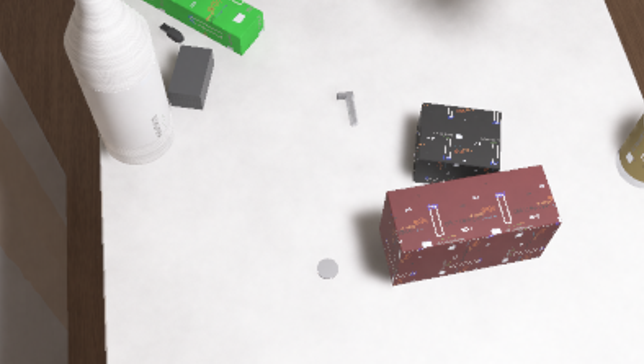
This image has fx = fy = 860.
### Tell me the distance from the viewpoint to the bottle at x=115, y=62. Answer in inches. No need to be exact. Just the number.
31

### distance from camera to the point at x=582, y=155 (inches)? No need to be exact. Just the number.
38

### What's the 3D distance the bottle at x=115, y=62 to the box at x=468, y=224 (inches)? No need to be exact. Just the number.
14

